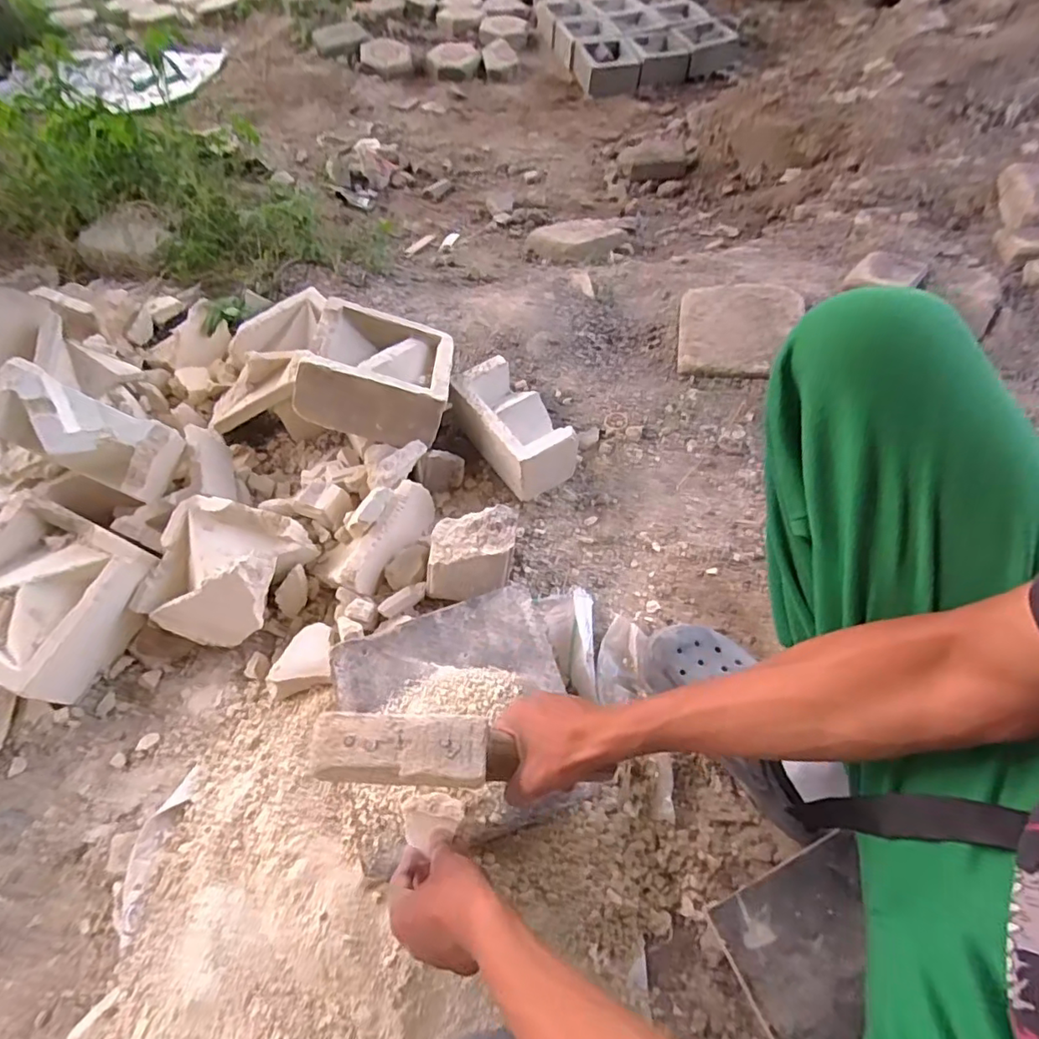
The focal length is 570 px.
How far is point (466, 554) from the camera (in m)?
0.702
